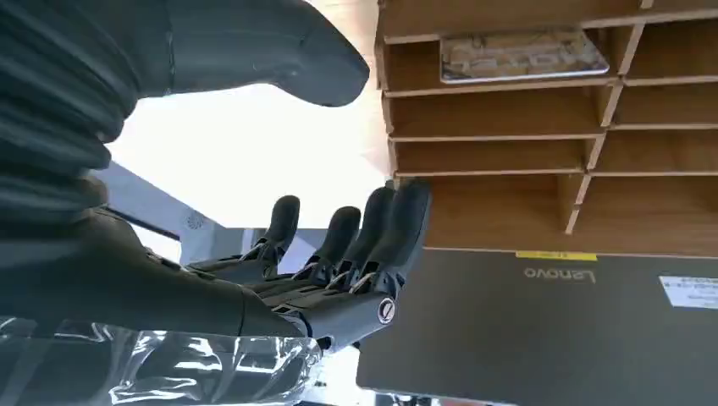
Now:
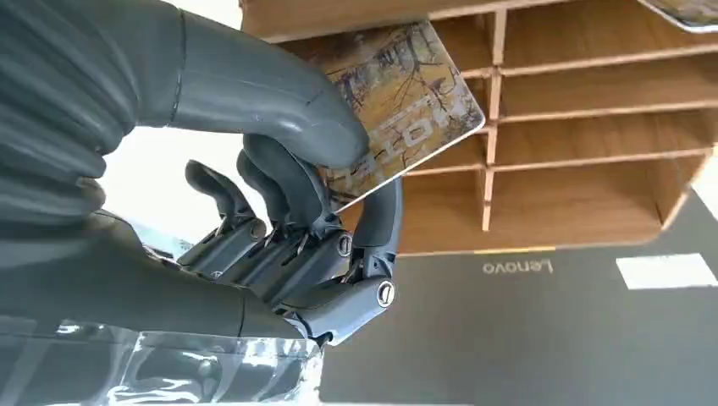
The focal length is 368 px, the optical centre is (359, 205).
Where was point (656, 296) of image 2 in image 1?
[699, 315]
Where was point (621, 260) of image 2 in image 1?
[664, 276]
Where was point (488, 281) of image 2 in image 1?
[528, 284]
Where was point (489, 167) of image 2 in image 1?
[588, 172]
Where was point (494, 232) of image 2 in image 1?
[574, 236]
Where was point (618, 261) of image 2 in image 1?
[661, 278]
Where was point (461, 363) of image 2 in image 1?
[505, 361]
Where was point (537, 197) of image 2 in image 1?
[615, 206]
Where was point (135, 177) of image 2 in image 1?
[180, 147]
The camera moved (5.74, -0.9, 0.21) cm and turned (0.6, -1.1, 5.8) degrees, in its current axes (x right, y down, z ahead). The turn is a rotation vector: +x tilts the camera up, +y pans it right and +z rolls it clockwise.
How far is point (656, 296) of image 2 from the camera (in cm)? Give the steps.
Match in image 1: (699, 315)
Lens distortion: small
Corrected for the turn = (699, 315) rotated by (-0.6, 1.1, -5.8) degrees = (723, 285)
Shift in x = 723 - 656 = 67 px
Pixels from centre = 723 - 359 = 364 px
Depth = (focal length · move right - pixels from centre · move ahead) / shift = (368 · 5.74 - 364 · 0.21) / 67 = (2112.32 - 76.44) / 67 = 2035.88 / 67 = 30.4 cm
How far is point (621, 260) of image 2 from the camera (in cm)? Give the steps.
Match in image 1: (664, 276)
Lens distortion: small
Corrected for the turn = (664, 276) rotated by (-0.6, 1.1, -5.8) degrees = (683, 249)
Shift in x = 683 - 621 = 62 px
Pixels from centre = 683 - 359 = 324 px
Depth = (focal length · move right - pixels from centre · move ahead) / shift = (368 · 5.74 - 324 · 0.21) / 62 = (2112.32 - 68.04) / 62 = 2044.28 / 62 = 33.0 cm
